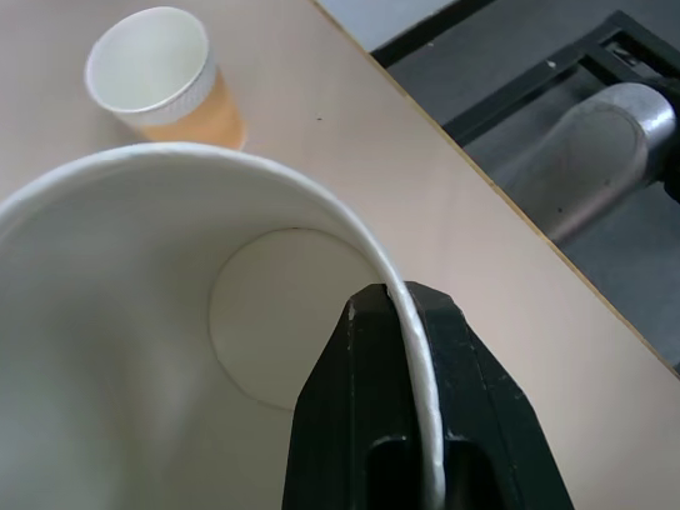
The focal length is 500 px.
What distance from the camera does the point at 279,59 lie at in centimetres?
34.6

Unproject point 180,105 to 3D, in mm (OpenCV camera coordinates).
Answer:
(-85, -80, 263)

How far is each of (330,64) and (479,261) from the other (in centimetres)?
17.0

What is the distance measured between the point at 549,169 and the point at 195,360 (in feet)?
1.24

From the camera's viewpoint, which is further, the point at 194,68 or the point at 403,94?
the point at 403,94

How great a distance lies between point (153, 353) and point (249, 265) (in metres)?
0.03

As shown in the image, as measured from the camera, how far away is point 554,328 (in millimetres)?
260

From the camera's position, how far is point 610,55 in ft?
3.15

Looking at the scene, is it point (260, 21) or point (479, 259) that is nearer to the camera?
point (479, 259)

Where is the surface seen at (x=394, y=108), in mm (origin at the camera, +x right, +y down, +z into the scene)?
(35, -95, 318)

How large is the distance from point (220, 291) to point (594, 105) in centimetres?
37.5

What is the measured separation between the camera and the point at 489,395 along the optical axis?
6.2 centimetres

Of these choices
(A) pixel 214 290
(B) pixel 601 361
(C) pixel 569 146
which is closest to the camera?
(A) pixel 214 290

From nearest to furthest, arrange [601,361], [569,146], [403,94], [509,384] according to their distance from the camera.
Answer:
[509,384] < [601,361] < [403,94] < [569,146]

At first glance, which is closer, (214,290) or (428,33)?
(214,290)

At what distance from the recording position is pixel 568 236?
0.45 m

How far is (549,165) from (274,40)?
250 mm

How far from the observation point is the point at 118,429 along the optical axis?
107 millimetres

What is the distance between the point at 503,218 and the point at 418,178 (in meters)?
0.06

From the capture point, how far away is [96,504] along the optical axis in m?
0.09

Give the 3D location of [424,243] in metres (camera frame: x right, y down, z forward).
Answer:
(0.049, -0.007, 0.285)

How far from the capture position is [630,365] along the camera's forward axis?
249mm

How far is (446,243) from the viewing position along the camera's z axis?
0.929 feet
